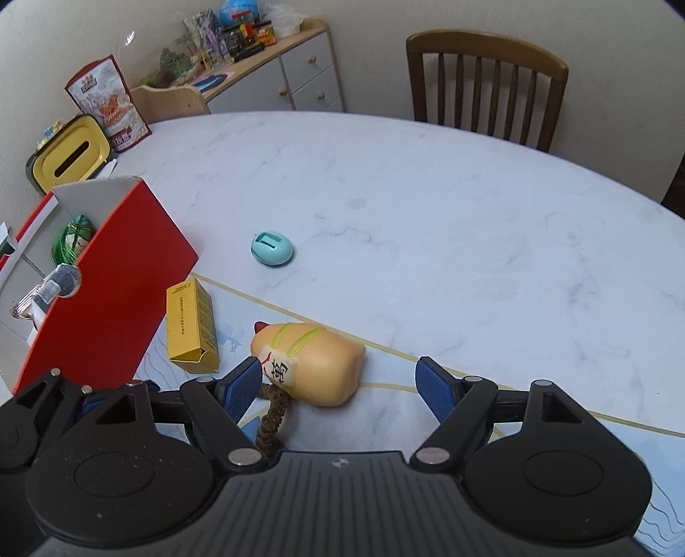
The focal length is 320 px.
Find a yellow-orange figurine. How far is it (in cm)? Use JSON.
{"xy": [313, 369], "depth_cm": 17.8}
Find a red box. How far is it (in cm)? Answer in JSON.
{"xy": [116, 291], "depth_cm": 21.9}
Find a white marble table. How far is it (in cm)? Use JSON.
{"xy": [428, 214], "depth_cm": 28.8}
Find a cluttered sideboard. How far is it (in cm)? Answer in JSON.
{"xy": [274, 64], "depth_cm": 68.7}
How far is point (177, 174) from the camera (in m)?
0.43
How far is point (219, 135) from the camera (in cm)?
47.0
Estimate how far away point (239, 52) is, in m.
0.69
